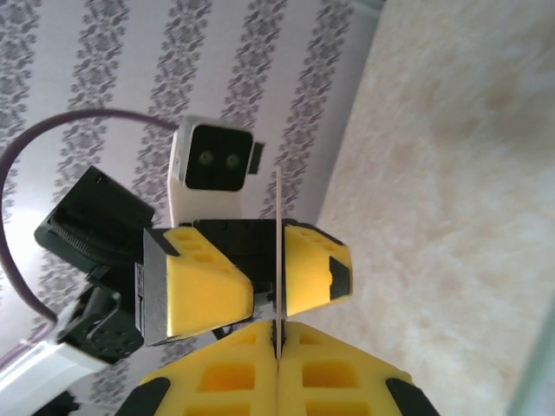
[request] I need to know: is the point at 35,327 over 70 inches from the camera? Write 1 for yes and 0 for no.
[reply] 0
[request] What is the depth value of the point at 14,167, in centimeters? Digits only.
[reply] 62.1
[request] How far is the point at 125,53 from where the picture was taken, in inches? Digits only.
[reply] 24.3
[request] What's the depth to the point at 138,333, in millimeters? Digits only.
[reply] 284
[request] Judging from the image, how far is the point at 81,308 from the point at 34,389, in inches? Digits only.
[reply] 4.2
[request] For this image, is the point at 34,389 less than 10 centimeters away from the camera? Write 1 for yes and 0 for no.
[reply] 0
